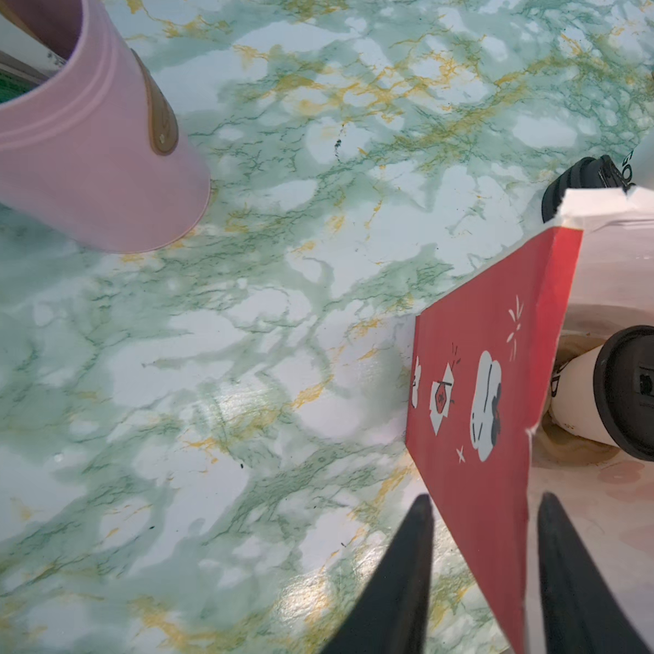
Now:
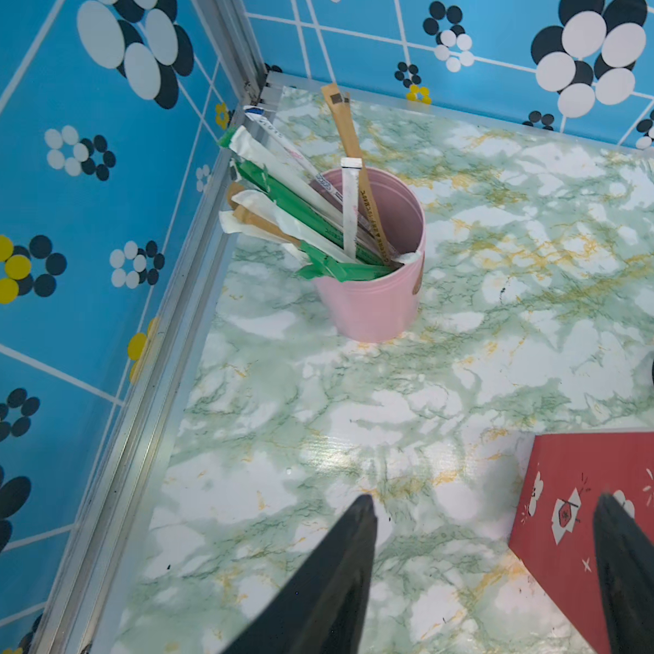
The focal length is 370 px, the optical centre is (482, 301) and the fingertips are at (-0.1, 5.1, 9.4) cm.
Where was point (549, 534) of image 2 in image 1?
[429, 424]
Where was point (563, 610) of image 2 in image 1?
[440, 509]
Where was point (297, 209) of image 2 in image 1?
out of view
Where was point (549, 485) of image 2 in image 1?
[426, 368]
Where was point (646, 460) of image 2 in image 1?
[508, 298]
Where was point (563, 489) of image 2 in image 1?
[437, 369]
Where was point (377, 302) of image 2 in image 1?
[56, 162]
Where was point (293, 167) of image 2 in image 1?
out of view
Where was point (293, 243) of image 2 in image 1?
out of view
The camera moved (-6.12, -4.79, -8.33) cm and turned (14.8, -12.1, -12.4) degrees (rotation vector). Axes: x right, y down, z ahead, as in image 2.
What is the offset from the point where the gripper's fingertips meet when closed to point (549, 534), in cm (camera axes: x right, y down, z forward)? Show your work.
Same point in image 1: (429, 424)
Lens distortion: small
Without the rotation = (429, 424) rotated by (-14.8, 12.1, 12.4) degrees = (467, 531)
Disparity in x = 467 - 549 = -82 px
Pixels from centre = 467 - 482 = -15 px
Depth = (focal length × move right - pixels from centre × move ahead) / disparity = (370 × (-6.12) - (-15) × (-8.33)) / (-82) = (-2264.4 - 124.95) / (-82) = -2389.35 / (-82) = 29.1 cm
Right of the camera ≈ 5.3 cm
Down from the camera ≈ 17.2 cm
From the fingertips = (right, down, depth) - fingertips = (5.3, 17.2, 29.1) - (-0.1, 5.1, 9.4) = (5.4, 12.1, 19.7) cm
Would closing now pinch that exact spot? no
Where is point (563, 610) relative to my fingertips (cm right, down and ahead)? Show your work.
Same point in image 1: (440, 509)
Lens distortion: small
Without the rotation = (440, 509) rotated by (-14.8, 12.1, 12.4) degrees = (454, 645)
Disparity in x = 454 - 563 = -109 px
Pixels from centre = 454 - 482 = -28 px
Depth = (focal length × move right - pixels from centre × move ahead) / disparity = (370 × (-6.12) - (-28) × (-8.33)) / (-109) = (-2264.4 - 233.24) / (-109) = -2497.64 / (-109) = 22.9 cm
Right of the camera ≈ 5.0 cm
Down from the camera ≈ 18.0 cm
From the fingertips = (right, down, depth) - fingertips = (5.0, 18.0, 22.9) - (-0.1, 5.1, 9.4) = (5.1, 12.9, 13.5) cm
Would closing now pinch that exact spot? no
